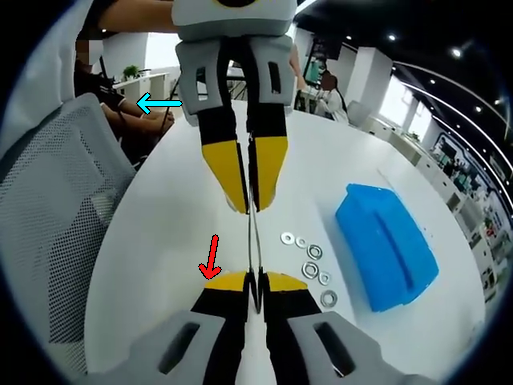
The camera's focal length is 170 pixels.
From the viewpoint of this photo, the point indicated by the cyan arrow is 219.8 cm away.
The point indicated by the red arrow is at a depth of 13.6 cm.
